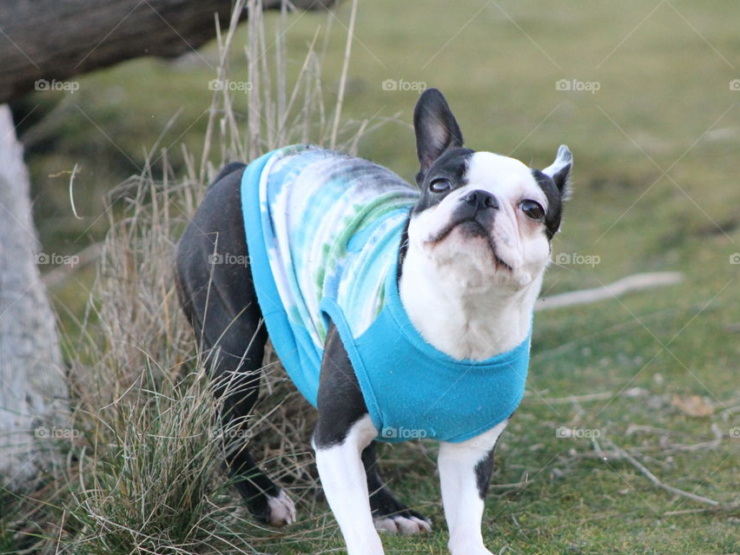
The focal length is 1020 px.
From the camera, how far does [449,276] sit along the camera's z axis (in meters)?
2.63

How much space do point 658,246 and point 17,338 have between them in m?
4.27

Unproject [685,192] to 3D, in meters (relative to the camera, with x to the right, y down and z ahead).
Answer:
(2.37, -0.64, 7.58)

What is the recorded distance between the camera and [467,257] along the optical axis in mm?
2557

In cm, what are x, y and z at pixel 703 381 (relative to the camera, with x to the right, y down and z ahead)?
(161, 50, 488)

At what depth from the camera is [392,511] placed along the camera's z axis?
3.55 m

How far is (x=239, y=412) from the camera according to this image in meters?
3.40

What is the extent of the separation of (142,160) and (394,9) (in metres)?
6.27

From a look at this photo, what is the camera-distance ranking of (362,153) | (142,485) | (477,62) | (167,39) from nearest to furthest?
1. (142,485)
2. (167,39)
3. (362,153)
4. (477,62)

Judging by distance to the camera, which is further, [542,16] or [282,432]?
[542,16]

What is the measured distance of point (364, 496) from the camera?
2.78 metres

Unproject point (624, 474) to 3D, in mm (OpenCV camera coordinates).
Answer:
(1002, 778, 3995)

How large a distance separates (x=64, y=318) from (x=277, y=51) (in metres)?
2.57

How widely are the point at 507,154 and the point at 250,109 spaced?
3.94 m

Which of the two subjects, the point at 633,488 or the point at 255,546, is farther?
the point at 633,488

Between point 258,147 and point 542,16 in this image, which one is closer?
point 258,147

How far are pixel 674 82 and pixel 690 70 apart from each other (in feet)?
1.53

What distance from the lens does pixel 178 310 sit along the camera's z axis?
384 centimetres

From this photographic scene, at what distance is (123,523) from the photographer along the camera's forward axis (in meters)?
3.05

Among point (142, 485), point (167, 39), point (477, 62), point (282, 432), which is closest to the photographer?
point (142, 485)

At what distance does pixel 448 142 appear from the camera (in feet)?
10.1

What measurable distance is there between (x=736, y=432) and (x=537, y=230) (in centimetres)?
210

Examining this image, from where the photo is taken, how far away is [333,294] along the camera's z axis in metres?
3.04
